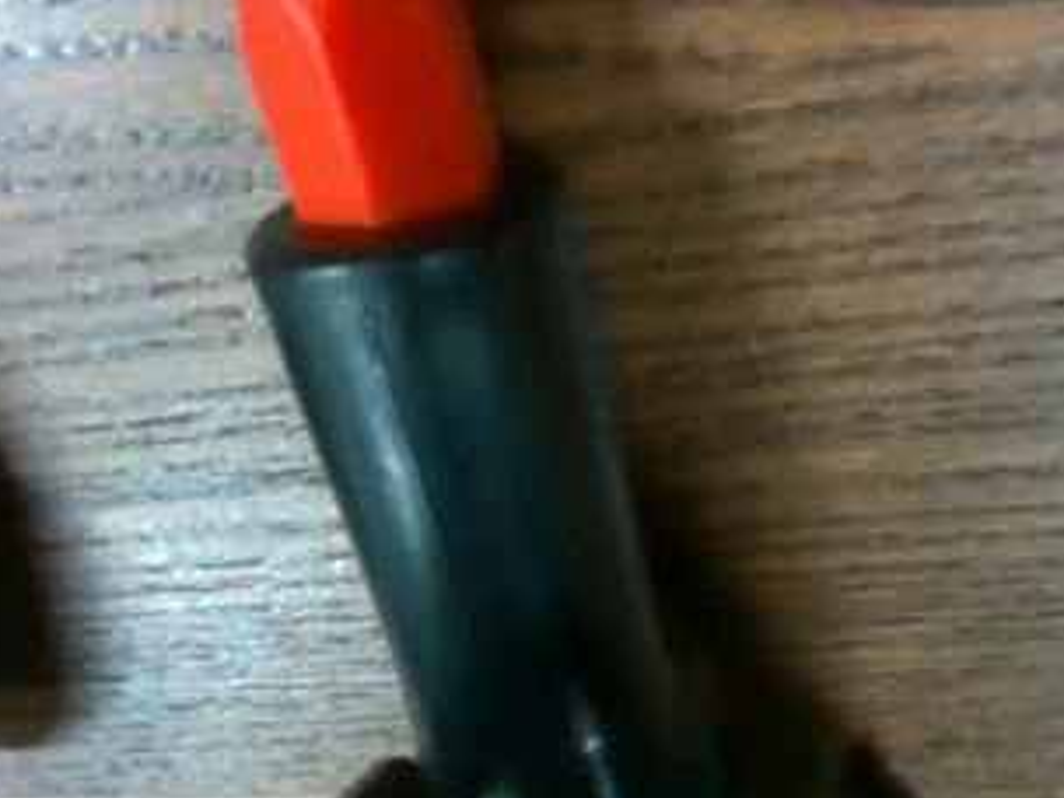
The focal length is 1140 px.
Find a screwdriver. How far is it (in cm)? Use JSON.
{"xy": [414, 257], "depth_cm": 5.6}
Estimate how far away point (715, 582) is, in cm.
8.5
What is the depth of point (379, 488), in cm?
6.3
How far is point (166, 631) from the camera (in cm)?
9.3
